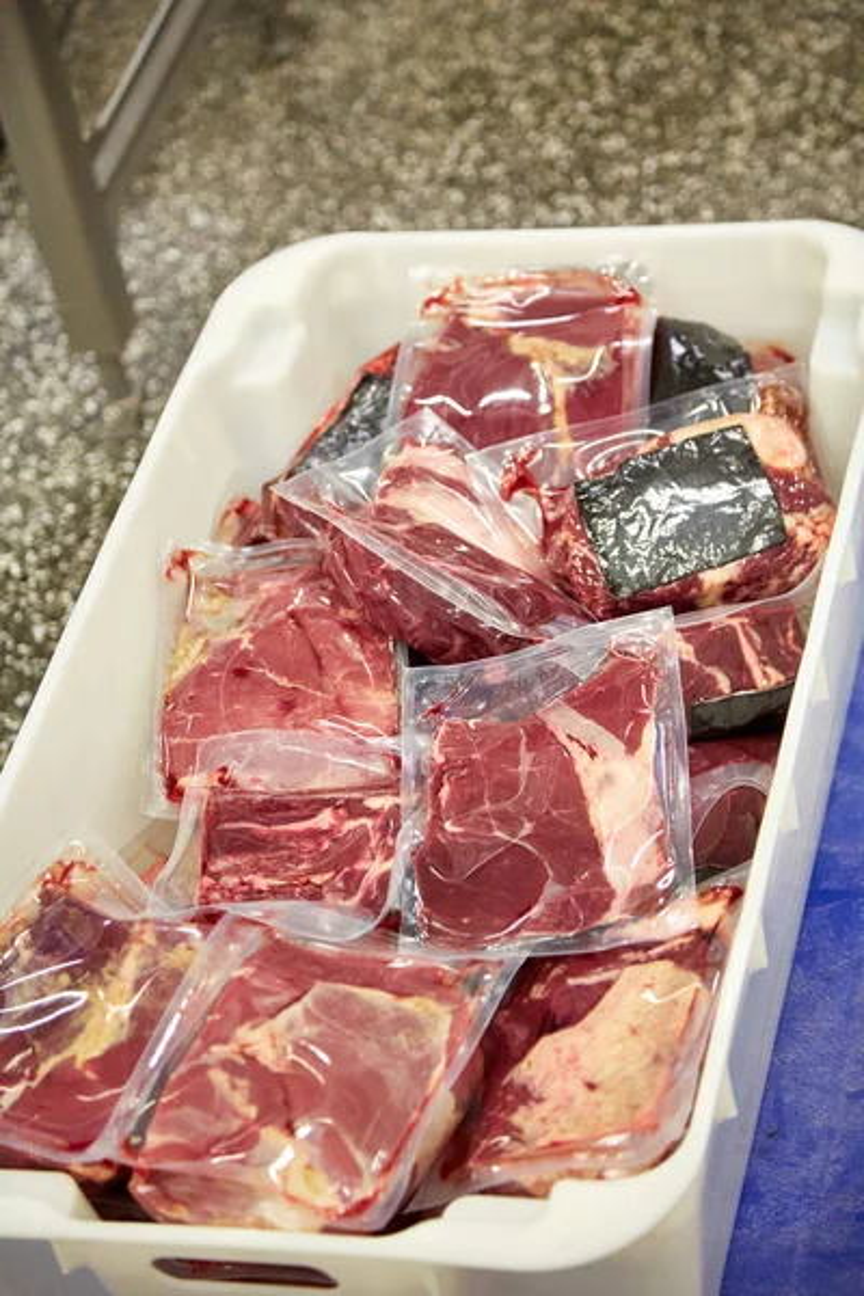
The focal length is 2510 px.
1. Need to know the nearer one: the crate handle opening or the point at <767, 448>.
Of the two, the crate handle opening and the point at <767, 448>, the one nearest the camera is the crate handle opening.
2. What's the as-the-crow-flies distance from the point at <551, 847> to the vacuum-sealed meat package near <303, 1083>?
As the crow flies, the point at <551, 847> to the vacuum-sealed meat package near <303, 1083> is 0.22m.
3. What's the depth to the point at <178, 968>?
The camera sees the point at <178, 968> at a depth of 1.45m.
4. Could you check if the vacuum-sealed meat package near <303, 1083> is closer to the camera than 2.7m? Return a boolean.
True
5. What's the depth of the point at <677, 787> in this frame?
The distance from the camera to the point at <677, 787> comes out to 1.49m.
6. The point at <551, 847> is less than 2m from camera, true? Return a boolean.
True
